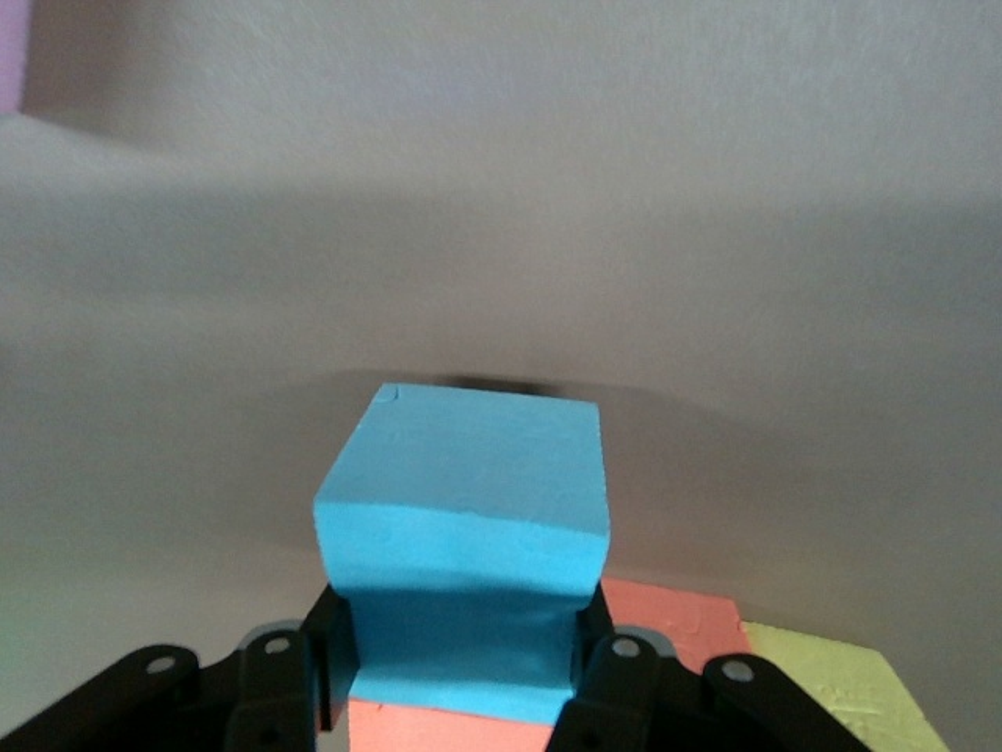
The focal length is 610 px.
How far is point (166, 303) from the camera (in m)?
0.193
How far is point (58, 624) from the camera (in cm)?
25.6
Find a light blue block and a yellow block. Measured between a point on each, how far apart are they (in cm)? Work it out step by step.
Light blue block: at (461, 509), depth ≈ 12.3 cm
Yellow block: at (850, 680), depth ≈ 21.2 cm
Gap in the image plane ≈ 15.3 cm
Depth gap = 21.2 - 12.3 = 8.9 cm
Distance = √(gap in the image plane² + depth gap²) = √(15.3² + 8.9²) = 17.7 cm
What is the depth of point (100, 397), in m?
0.209
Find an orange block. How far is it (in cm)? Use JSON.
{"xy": [705, 627], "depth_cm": 21.0}
